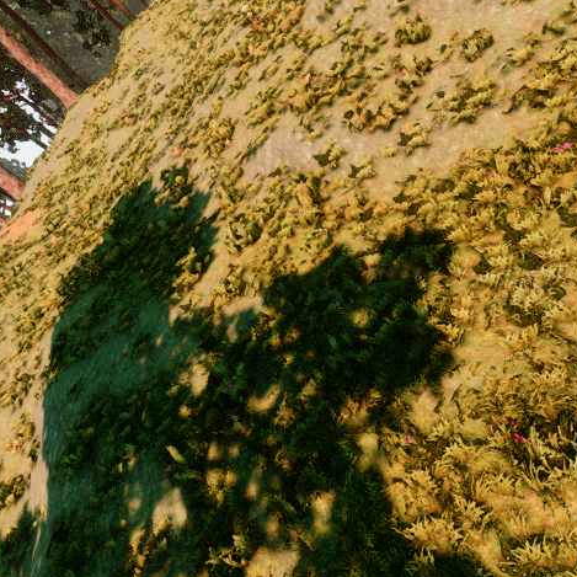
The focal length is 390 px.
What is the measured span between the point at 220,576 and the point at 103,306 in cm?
622

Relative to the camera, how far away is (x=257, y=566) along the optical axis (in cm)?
447

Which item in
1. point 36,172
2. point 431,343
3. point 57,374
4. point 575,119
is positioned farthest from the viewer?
point 36,172

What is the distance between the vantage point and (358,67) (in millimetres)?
7758

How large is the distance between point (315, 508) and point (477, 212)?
14.1ft

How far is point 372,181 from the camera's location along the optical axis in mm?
6762

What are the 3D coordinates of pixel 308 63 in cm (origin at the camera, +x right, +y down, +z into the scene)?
(44, -526, 890)

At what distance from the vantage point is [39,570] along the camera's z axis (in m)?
6.68

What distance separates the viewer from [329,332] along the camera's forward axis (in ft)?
18.4

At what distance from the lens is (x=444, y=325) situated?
471 cm

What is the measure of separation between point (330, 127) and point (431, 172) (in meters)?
2.42

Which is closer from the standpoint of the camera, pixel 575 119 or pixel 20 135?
pixel 575 119

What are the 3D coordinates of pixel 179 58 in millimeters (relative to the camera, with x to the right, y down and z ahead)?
(-4706, -9857, 16017)

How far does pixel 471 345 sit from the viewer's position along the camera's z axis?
182 inches

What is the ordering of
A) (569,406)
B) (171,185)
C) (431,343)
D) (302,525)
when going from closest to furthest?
(569,406) → (302,525) → (431,343) → (171,185)

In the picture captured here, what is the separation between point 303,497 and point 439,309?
2.72 meters

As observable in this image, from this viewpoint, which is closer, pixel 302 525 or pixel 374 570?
pixel 374 570

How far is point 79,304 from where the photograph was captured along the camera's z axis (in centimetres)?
983

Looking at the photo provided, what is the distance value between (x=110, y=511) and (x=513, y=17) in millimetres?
10263

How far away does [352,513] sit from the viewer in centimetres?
433

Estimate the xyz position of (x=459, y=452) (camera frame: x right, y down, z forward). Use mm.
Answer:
(1669, 1597, 4090)

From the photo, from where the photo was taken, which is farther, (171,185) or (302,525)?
(171,185)

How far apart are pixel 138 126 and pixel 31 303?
7.86 metres
